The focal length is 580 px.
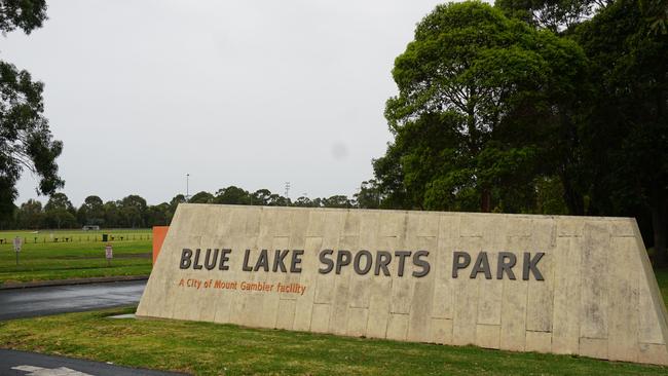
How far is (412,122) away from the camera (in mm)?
29844

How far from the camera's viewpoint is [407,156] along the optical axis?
102 feet

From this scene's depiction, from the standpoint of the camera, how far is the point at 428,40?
2934 centimetres

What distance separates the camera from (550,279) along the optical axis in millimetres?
11469

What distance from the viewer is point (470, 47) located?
28.1 metres

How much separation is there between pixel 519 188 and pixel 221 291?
2218 centimetres

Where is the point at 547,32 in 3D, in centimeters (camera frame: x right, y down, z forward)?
(1063, -776, 2888)

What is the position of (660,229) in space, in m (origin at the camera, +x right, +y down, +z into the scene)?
(17.11, 2.18, 30.38)

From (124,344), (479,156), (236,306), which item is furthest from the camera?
(479,156)

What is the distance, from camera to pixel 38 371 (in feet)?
29.1

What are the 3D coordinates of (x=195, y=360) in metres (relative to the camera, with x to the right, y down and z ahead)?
(-2.24, 2.79, 9.38)

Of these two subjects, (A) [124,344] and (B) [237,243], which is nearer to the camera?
(A) [124,344]

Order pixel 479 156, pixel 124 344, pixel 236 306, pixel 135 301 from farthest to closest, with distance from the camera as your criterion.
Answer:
pixel 479 156 > pixel 135 301 > pixel 236 306 > pixel 124 344

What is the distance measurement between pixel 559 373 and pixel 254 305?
7.30m

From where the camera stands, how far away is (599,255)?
1127 centimetres

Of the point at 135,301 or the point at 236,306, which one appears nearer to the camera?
the point at 236,306

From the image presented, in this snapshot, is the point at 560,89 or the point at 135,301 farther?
the point at 560,89

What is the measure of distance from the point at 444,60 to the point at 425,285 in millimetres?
18335

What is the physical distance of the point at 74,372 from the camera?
8.82 metres

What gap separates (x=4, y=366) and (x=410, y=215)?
830cm

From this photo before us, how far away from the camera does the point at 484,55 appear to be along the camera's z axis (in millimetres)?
27297

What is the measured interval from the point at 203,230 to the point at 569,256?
895 centimetres

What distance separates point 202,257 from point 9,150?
2149 centimetres
